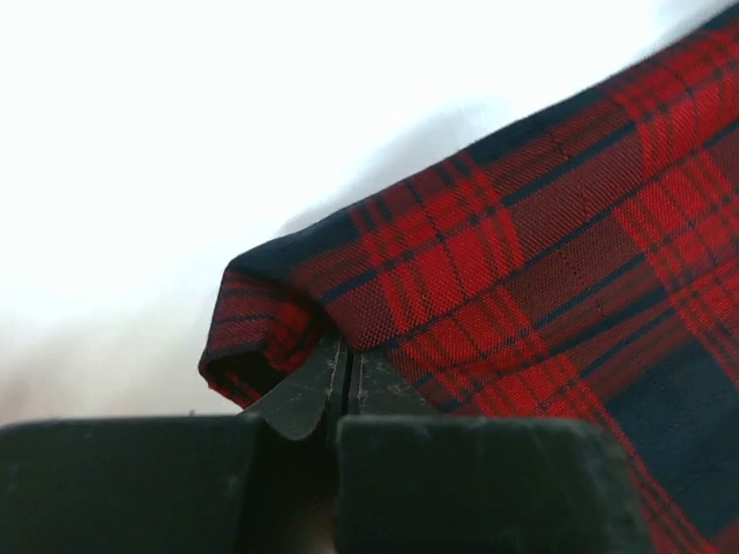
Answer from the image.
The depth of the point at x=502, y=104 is 18cm.
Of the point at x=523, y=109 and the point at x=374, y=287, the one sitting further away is the point at x=523, y=109.
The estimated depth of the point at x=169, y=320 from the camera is 18cm.
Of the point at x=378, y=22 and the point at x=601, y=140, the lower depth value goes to the point at x=601, y=140.
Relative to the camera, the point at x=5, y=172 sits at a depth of 17cm.
